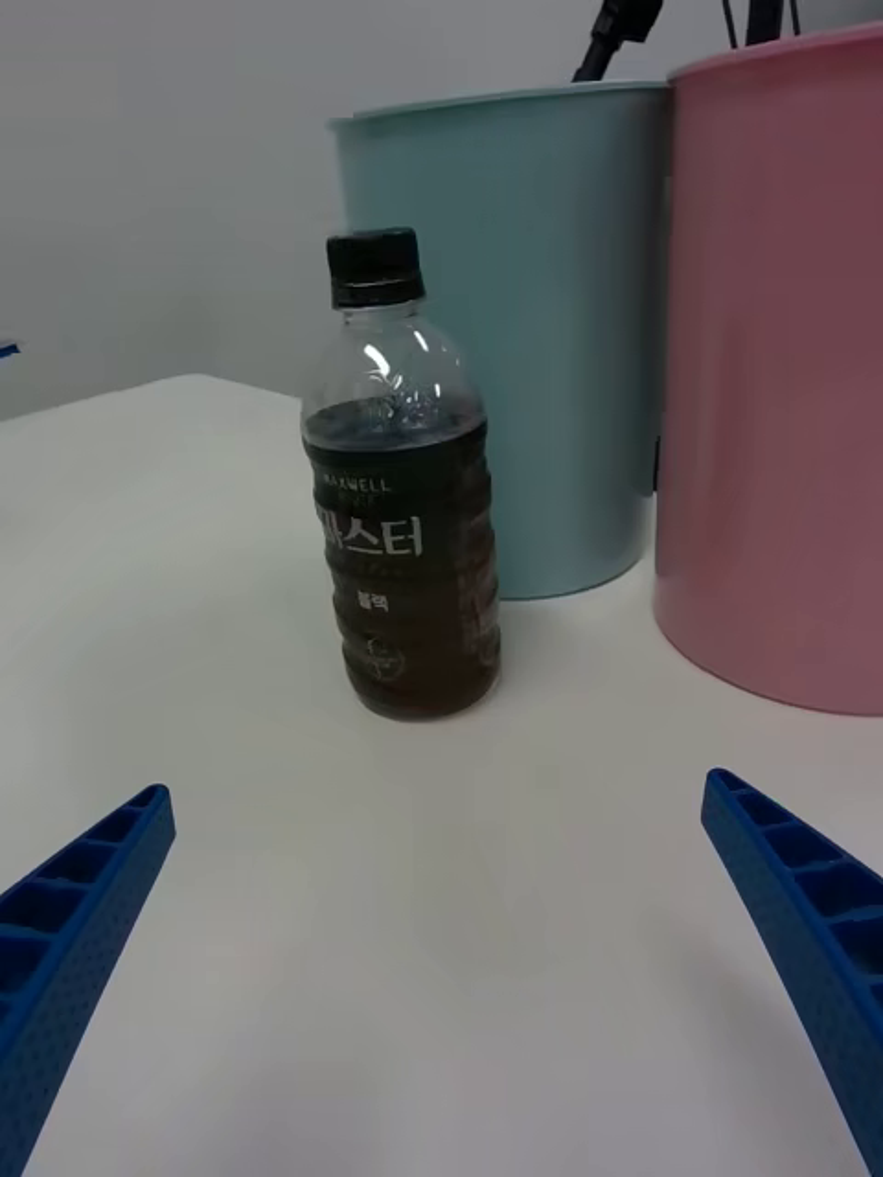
- the bottle near column 398, row 488 overall length: 18.2 cm
